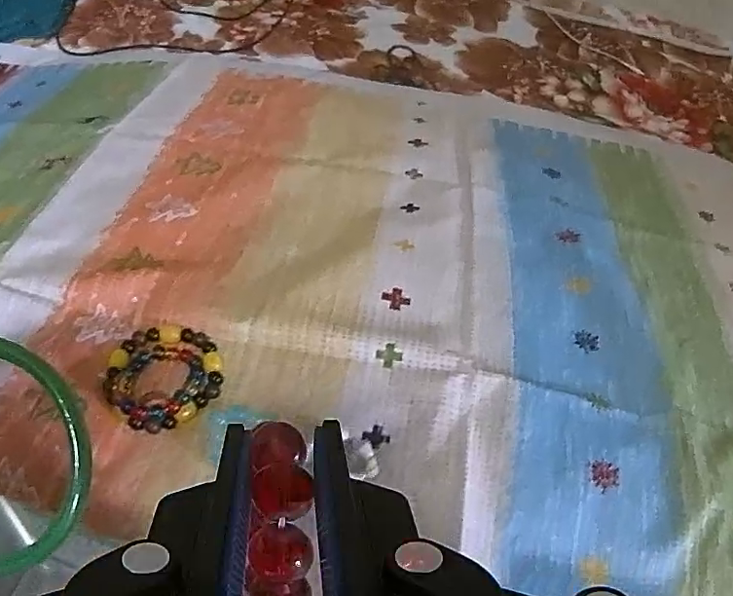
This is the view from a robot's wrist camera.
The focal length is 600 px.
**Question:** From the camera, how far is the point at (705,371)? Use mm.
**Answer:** approximately 404 mm

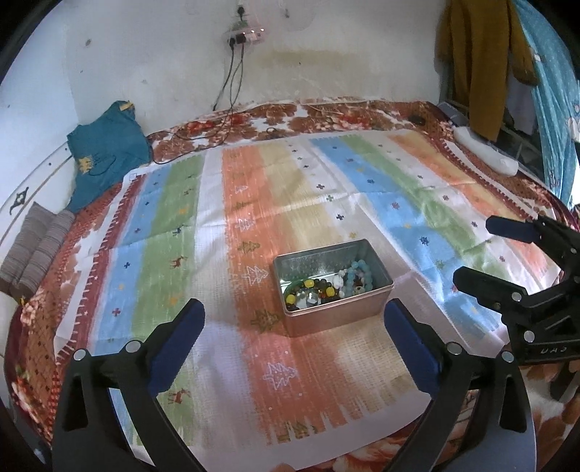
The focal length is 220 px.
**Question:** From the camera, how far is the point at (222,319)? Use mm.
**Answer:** approximately 290 mm

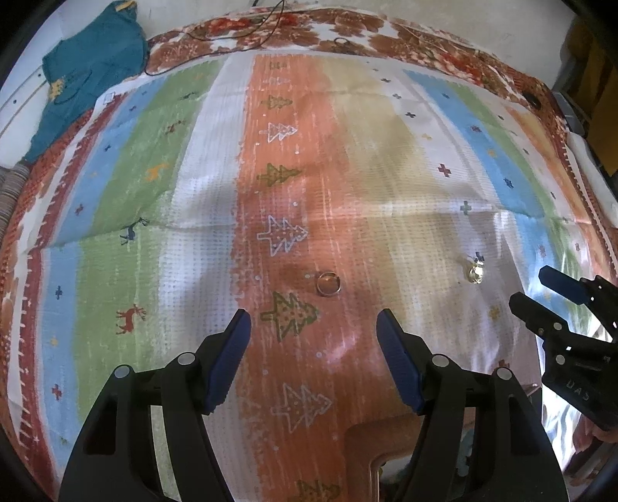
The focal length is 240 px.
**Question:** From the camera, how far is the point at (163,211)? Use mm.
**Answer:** approximately 188 mm

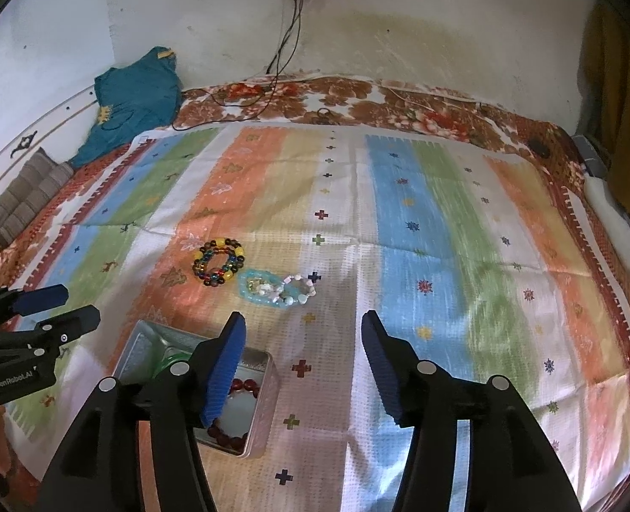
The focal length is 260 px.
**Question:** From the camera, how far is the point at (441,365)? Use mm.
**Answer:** approximately 243 mm

